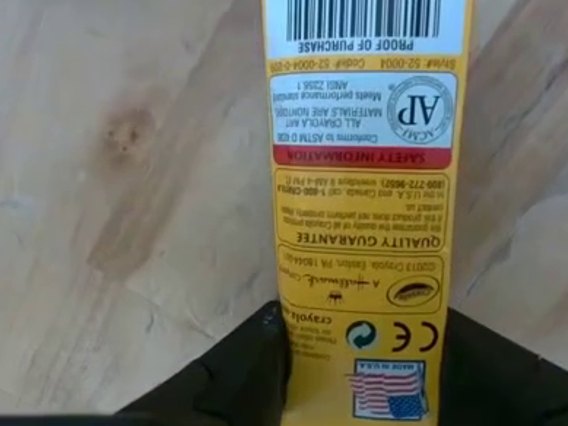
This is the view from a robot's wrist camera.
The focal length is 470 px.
1. Who's farther from the camera here, the yellow crayon box at (362, 197) or the spot at pixel (562, 253)?
The spot at pixel (562, 253).
2. Who's farther from the camera here, the spot at pixel (117, 289) or the spot at pixel (507, 362)?
The spot at pixel (117, 289).
3. Who's farther from the camera here, the spot at pixel (473, 162) or the spot at pixel (383, 79)?
The spot at pixel (473, 162).
4. How much distance separates the camera from the spot at pixel (400, 266)?
About 8.2 centimetres.
5. The yellow crayon box at (362, 197) to the spot at pixel (383, 79), how far?
About 1.9 centimetres.
6. please estimate depth for the spot at pixel (510, 19)
About 9.4 centimetres.
7. Estimate, in the real 3D scene, the distance from the spot at pixel (510, 19) to the spot at pixel (473, 162).
About 2.9 centimetres.
